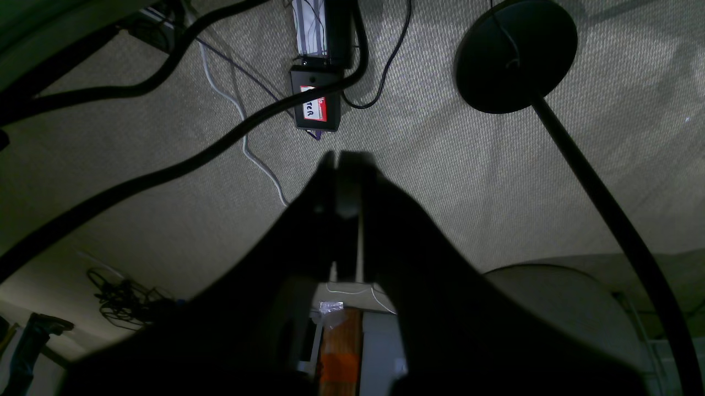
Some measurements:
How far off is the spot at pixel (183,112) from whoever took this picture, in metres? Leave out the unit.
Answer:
0.559
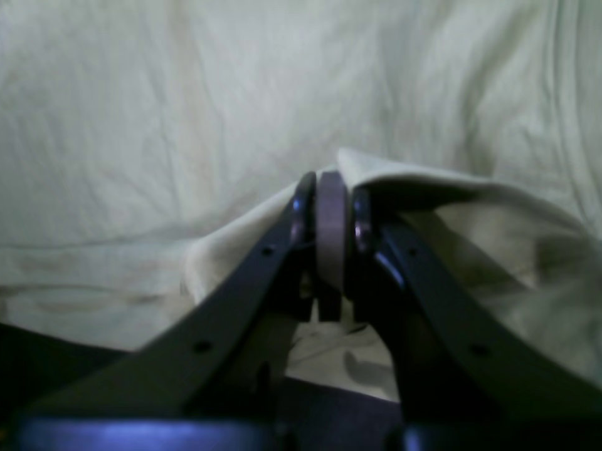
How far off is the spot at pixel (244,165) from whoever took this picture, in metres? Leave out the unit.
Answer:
0.227
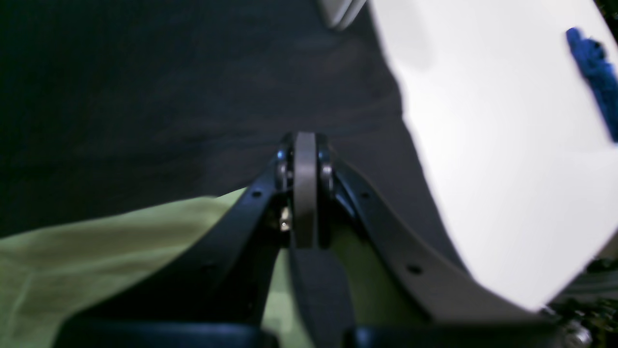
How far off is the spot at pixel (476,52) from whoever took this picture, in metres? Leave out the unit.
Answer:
0.428
